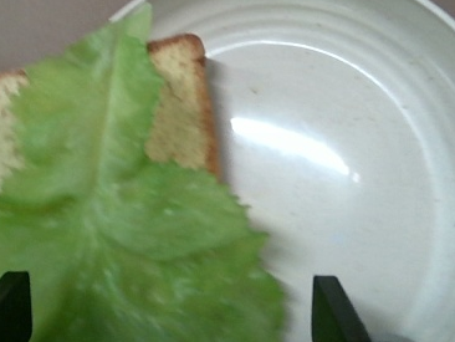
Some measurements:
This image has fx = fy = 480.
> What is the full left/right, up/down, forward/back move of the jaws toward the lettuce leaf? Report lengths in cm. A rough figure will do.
1 centimetre left; 1 centimetre down; 0 centimetres forward
